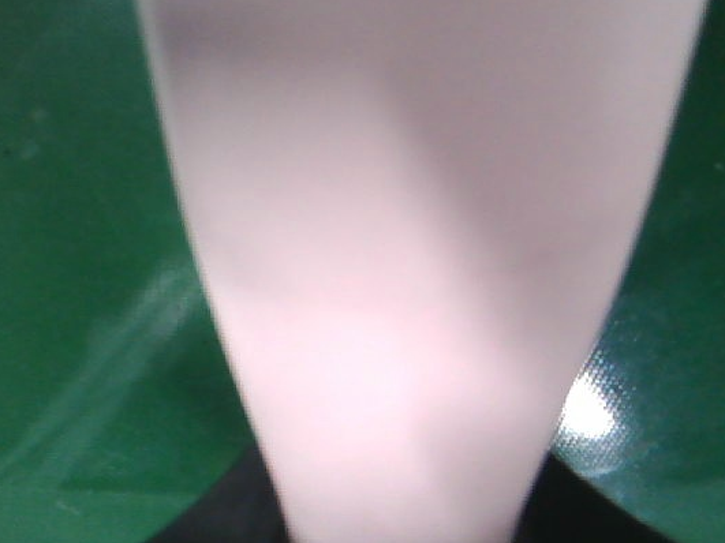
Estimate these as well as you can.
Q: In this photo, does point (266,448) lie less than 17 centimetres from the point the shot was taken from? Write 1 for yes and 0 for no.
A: 1
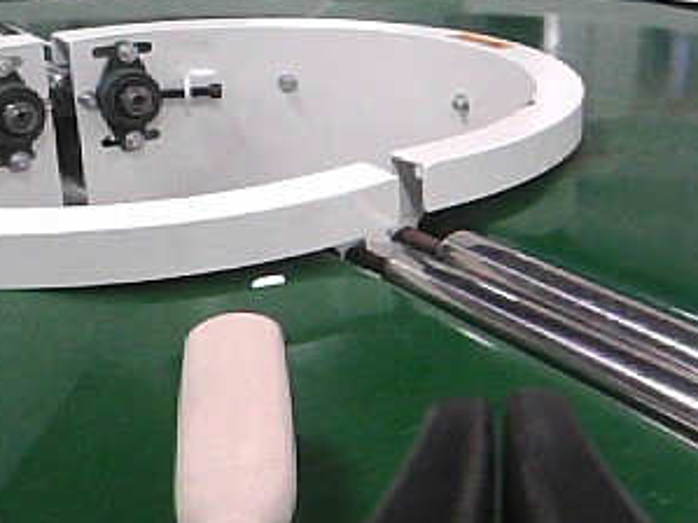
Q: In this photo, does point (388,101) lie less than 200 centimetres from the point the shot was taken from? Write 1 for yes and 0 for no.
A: 1
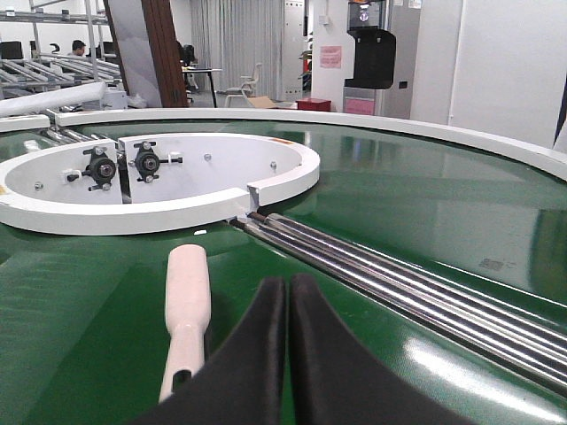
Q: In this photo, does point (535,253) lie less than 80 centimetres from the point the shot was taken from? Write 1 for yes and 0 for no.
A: 1
